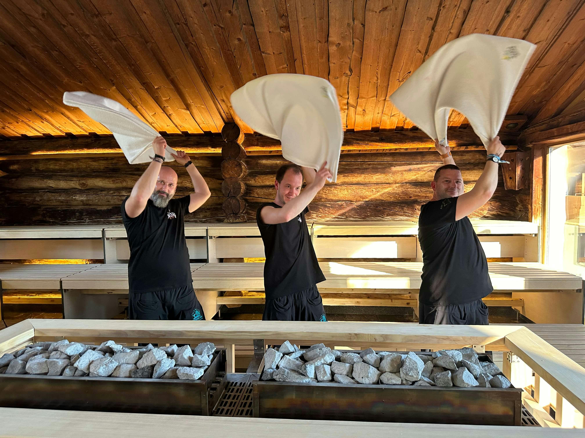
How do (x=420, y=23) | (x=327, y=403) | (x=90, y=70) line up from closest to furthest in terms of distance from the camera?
(x=327, y=403)
(x=420, y=23)
(x=90, y=70)

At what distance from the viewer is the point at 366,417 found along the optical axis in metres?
1.15

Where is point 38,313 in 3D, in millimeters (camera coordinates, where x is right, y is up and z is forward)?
(-3546, -1329, 5199)

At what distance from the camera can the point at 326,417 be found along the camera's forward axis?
1.16 meters

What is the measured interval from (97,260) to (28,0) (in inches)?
133

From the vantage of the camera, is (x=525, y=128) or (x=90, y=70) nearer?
(x=90, y=70)

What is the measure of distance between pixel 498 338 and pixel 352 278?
2.08 m

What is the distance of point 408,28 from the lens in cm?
305

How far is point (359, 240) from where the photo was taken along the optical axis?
181 inches

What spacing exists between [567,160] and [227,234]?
3891mm

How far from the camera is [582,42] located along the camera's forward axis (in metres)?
3.19

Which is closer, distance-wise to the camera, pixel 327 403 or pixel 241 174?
pixel 327 403

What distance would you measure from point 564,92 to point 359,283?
9.25 ft

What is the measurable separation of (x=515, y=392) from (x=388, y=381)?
0.37 m

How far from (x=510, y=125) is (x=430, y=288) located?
3216mm

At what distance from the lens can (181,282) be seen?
7.97 feet

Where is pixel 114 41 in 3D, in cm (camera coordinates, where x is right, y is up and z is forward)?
(-155, 155, 325)

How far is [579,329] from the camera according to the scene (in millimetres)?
2939

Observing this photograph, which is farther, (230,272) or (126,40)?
(230,272)

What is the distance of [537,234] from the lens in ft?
14.2

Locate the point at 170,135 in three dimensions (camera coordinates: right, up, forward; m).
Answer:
(-1.65, 1.12, 5.01)

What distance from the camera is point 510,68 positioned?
1.62 m

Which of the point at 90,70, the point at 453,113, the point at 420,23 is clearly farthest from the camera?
the point at 453,113
